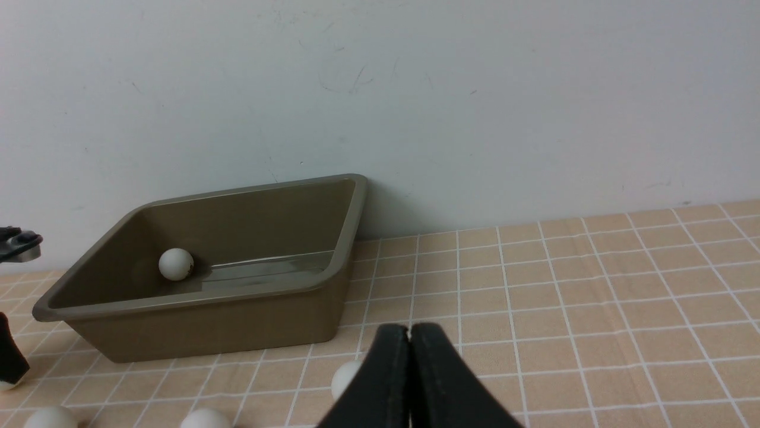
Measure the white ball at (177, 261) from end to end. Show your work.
Real size ≈ 3.9 cm
Endpoints: (163, 276), (187, 252)
Size in pixels = √((187 − 163)² + (276 − 252)²) = 34 px
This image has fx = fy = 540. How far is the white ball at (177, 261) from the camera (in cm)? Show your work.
Distance = focal length × real size / size in pixels = 540 × 3.9 / 34 = 61.9 cm
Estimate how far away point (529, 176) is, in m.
0.618
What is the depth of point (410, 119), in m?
0.599
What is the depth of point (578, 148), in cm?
59.4
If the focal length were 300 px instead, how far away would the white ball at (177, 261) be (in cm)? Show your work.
Distance = focal length × real size / size in pixels = 300 × 3.9 / 34 = 34.4 cm
